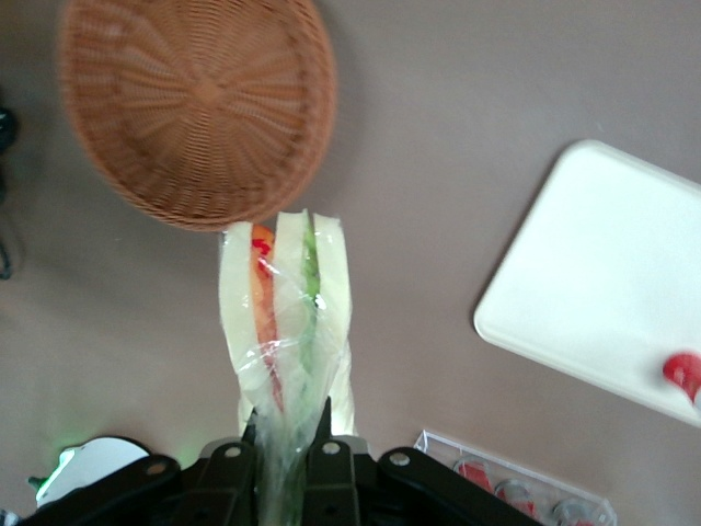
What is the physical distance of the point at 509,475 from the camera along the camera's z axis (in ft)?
2.07

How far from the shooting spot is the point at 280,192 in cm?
46.5

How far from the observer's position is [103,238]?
0.56 m

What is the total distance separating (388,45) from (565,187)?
25.7 centimetres

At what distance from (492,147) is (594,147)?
11.2 cm

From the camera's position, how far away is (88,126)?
18.31 inches

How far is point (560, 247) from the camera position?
512 millimetres

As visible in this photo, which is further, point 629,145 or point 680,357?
point 680,357

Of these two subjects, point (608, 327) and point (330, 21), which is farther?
point (608, 327)

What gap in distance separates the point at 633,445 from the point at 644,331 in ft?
0.60

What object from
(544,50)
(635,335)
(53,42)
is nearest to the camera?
(544,50)

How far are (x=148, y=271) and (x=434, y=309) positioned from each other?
38.5 centimetres

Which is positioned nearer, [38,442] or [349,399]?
[349,399]

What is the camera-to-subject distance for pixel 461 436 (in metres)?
0.62

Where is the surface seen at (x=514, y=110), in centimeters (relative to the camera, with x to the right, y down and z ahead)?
(17.8, -17.6, 46.9)

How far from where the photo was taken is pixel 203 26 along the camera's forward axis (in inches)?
17.85

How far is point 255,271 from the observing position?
0.520 feet

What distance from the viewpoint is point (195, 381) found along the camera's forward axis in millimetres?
623

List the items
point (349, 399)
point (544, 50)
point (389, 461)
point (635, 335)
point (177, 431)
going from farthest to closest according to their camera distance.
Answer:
1. point (177, 431)
2. point (635, 335)
3. point (544, 50)
4. point (349, 399)
5. point (389, 461)

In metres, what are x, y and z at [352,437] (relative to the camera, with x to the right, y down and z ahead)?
(0.000, 0.052, 0.130)

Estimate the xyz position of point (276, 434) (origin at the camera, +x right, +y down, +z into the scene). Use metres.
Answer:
(-0.023, 0.049, 0.124)

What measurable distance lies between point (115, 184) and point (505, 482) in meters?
0.67

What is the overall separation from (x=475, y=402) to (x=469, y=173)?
1.046 feet
